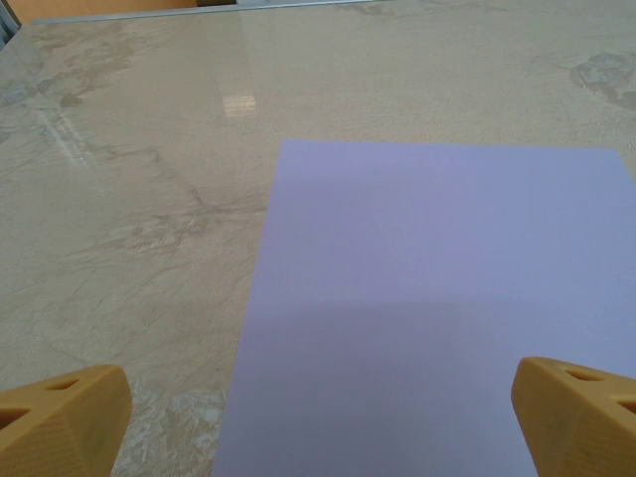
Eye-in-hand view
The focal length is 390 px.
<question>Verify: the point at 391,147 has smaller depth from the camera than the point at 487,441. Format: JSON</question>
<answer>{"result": false}</answer>
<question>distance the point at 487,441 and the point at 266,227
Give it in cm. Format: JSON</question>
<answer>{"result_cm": 13.3}</answer>
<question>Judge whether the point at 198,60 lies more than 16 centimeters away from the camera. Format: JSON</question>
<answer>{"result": true}</answer>
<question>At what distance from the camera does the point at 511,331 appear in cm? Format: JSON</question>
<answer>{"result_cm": 16.1}</answer>
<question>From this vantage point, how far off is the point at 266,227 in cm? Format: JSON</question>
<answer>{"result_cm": 20.1}</answer>
